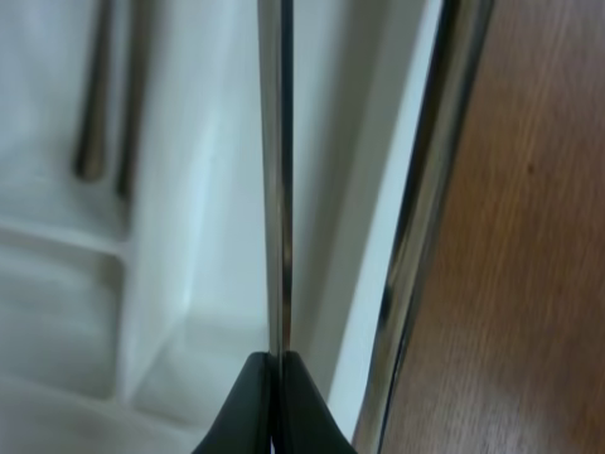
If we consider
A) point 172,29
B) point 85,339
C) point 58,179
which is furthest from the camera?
point 85,339

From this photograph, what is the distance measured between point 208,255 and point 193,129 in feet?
0.222

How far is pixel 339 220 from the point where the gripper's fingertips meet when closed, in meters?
0.127

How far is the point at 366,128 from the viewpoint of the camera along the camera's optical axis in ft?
0.667

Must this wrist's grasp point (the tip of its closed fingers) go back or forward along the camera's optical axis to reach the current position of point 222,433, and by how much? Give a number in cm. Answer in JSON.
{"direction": "back", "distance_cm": 3.6}

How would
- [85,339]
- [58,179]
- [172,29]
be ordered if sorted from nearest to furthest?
[172,29], [58,179], [85,339]

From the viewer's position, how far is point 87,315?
0.774 ft

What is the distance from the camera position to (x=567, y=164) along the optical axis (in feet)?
0.690

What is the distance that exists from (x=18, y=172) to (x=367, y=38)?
200mm

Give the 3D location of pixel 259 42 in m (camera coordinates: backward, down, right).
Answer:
(-0.198, -0.090, -0.021)

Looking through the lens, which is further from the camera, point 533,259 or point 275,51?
point 533,259

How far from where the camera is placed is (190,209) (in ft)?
0.714

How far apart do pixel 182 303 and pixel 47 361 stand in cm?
9.9

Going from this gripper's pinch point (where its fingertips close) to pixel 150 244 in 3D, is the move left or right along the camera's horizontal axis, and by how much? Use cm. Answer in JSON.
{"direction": "left", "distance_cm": 7.8}

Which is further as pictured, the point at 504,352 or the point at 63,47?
the point at 504,352

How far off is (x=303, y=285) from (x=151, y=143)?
4.34 inches

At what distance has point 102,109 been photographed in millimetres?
207

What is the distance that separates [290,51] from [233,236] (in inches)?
3.87

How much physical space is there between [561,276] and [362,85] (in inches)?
5.70

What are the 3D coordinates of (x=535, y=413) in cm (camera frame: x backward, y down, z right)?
(-23.8, 10.6, 13.2)

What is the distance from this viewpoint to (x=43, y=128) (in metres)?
0.213

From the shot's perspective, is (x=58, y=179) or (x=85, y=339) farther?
(x=85, y=339)

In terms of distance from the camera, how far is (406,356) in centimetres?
23.8

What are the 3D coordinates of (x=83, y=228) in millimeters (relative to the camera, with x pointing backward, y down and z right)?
(-224, 1, -124)

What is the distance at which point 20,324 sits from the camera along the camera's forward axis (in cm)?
24.1

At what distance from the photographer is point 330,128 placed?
20.5 cm

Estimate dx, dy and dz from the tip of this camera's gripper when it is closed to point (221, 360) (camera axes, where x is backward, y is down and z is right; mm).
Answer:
(-141, 44, -41)
